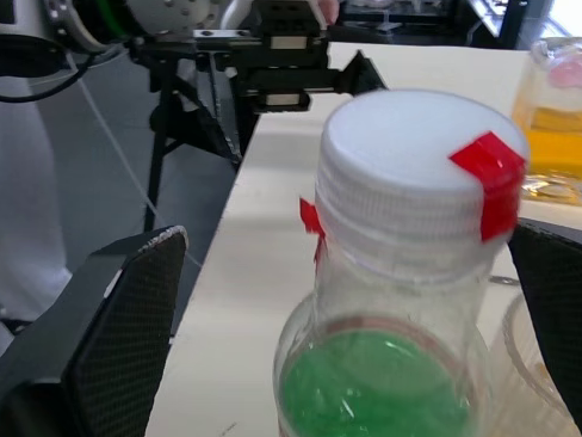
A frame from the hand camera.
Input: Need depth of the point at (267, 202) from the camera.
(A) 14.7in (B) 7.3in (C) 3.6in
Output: A
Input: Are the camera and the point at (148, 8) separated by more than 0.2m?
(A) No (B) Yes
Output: B
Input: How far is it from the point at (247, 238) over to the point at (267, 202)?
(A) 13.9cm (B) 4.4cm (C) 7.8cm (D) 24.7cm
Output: B
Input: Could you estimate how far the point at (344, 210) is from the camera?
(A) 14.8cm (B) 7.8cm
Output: B
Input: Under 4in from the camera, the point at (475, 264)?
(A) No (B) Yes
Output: B
